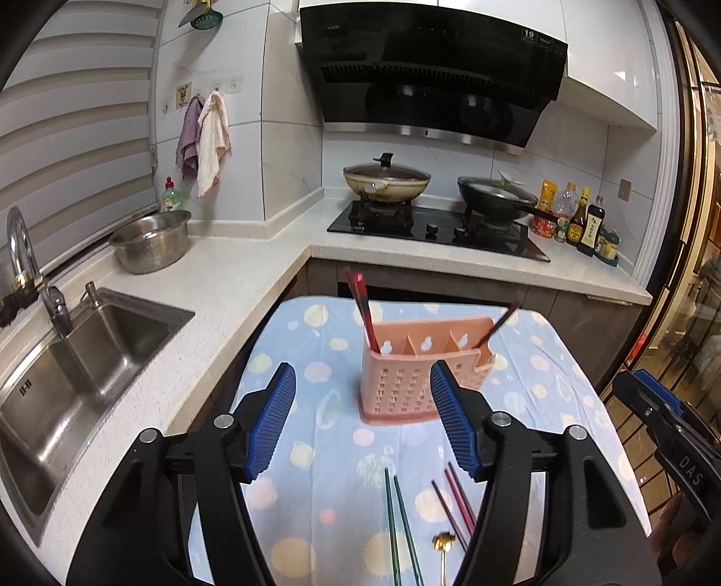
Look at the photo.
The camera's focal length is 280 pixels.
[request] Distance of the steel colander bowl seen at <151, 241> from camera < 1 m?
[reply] Yes.
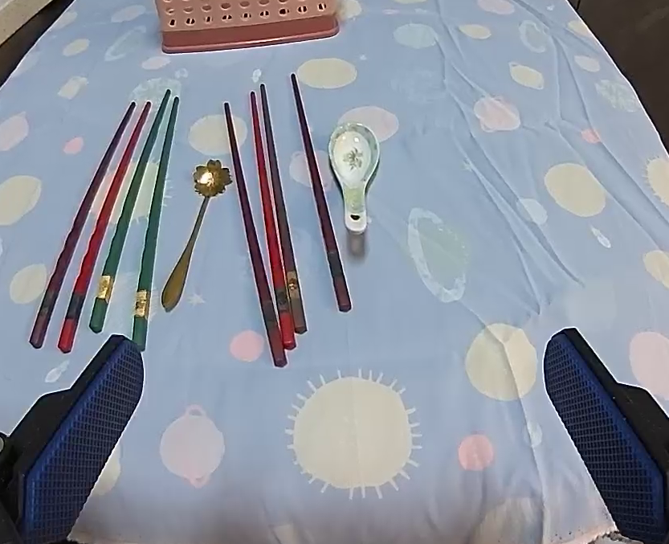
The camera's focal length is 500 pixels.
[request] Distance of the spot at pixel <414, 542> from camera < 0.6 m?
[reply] Yes.
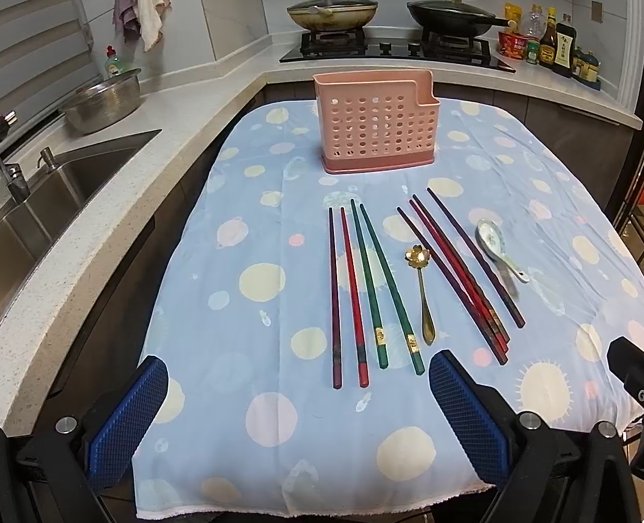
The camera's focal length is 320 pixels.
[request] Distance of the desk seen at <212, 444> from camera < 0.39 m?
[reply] Yes.
